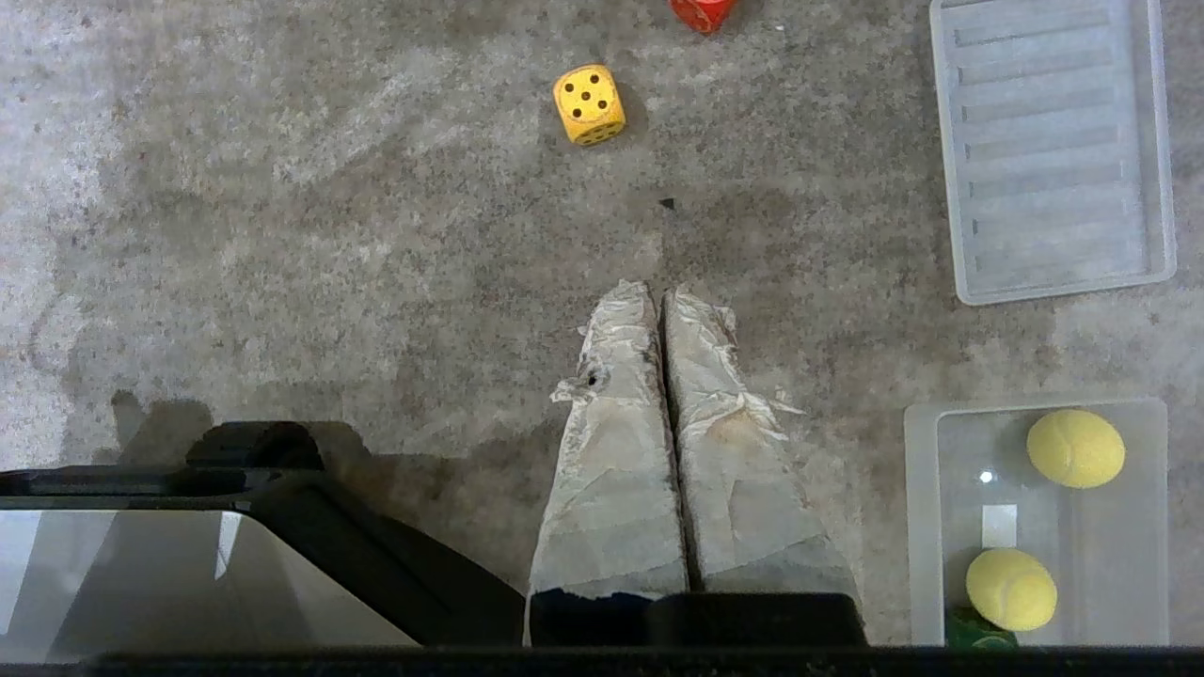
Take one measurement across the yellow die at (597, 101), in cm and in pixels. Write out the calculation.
Real size ≈ 5.2 cm
Edges: (559, 114), (619, 94)
Size in the image = √((619 − 559)² + (114 − 94)²) = 63 px
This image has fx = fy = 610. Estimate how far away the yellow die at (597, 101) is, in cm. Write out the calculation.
Distance from the camera = focal length × real size / size in the image = 610 × 5.2 / 63 = 50.3 cm
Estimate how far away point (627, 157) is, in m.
0.547
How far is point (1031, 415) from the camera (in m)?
0.542
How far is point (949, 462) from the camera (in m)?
0.550
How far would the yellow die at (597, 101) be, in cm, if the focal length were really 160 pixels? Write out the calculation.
Distance from the camera = focal length × real size / size in the image = 160 × 5.2 / 63 = 13.2 cm
